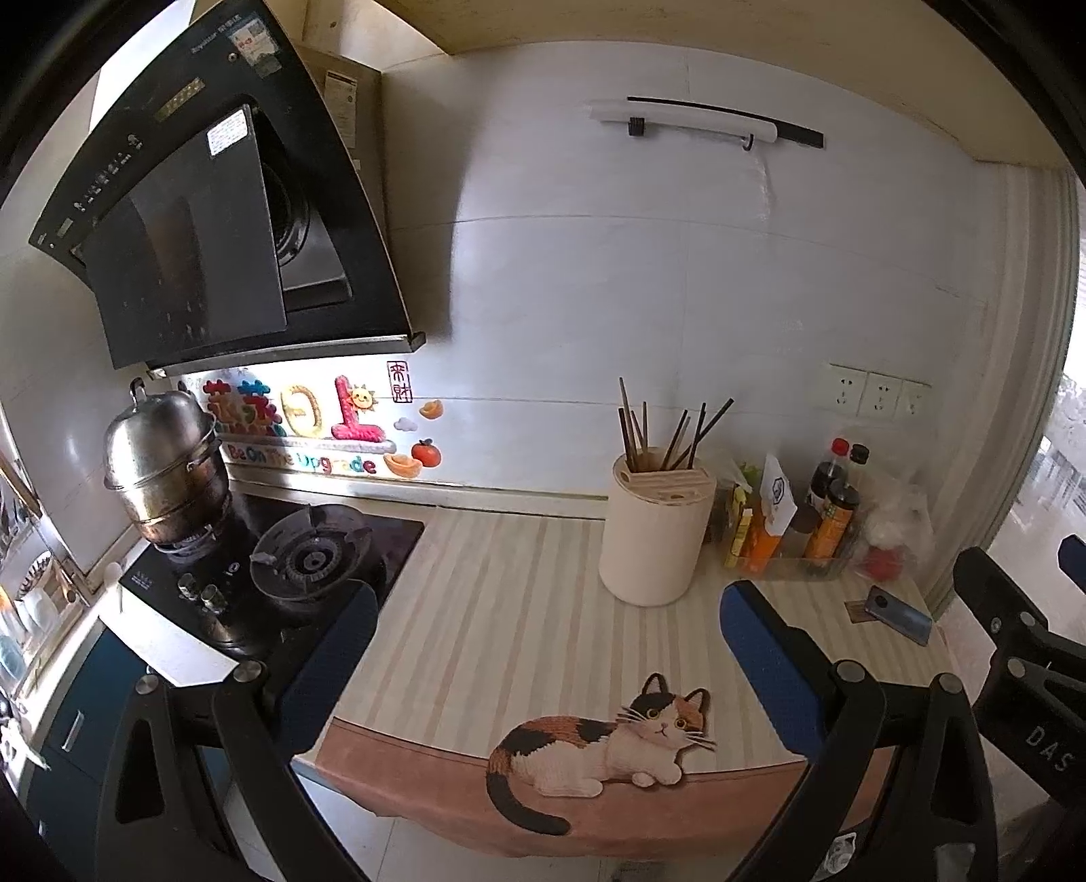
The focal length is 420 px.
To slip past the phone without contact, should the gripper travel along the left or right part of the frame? left
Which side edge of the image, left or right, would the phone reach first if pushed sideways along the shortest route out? right
